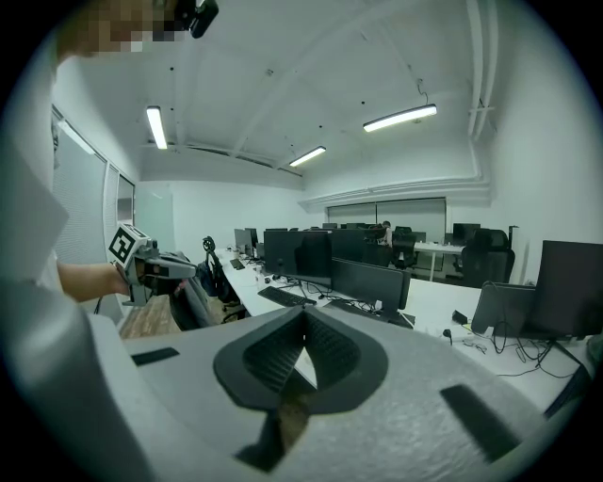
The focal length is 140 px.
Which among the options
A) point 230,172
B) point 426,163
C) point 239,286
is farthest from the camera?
point 230,172

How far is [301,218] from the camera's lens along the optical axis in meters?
5.442

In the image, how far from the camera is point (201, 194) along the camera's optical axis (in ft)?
10.801

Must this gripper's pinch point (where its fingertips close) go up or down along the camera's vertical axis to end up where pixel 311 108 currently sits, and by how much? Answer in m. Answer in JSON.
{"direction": "up", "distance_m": 2.550}

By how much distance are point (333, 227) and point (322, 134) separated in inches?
109.16

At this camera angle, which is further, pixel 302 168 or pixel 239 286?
pixel 302 168

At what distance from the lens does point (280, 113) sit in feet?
7.759

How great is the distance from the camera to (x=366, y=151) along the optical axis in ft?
11.255

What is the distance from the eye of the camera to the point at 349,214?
4549 mm

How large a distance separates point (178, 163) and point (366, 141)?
499.5 centimetres

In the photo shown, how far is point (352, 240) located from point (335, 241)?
0.159m

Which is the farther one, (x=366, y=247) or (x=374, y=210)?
(x=374, y=210)

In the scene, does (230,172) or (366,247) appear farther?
(230,172)

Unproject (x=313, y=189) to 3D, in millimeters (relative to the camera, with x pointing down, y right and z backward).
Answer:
(-1754, 392, -5223)

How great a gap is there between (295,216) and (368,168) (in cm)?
296.4

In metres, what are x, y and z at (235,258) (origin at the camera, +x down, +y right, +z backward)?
(0.352, -1.060, -2.085)

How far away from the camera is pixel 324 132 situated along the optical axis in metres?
2.983

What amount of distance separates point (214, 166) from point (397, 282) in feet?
15.565

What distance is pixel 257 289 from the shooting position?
107.8cm

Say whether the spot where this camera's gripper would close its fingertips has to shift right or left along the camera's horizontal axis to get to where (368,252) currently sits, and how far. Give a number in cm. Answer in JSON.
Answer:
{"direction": "right", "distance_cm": 79.1}

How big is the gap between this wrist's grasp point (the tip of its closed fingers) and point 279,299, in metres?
0.914

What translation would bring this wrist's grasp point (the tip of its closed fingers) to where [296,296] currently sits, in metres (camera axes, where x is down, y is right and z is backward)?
(0.373, -0.040, -0.852)

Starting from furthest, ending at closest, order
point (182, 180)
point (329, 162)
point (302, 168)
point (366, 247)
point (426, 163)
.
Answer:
point (302, 168)
point (329, 162)
point (182, 180)
point (426, 163)
point (366, 247)

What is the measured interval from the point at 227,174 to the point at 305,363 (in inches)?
181.67

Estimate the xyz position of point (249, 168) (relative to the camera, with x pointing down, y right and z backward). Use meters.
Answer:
(-2.155, -1.725, -4.167)

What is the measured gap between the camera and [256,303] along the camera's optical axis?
0.896m

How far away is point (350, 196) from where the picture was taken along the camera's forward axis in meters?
3.967
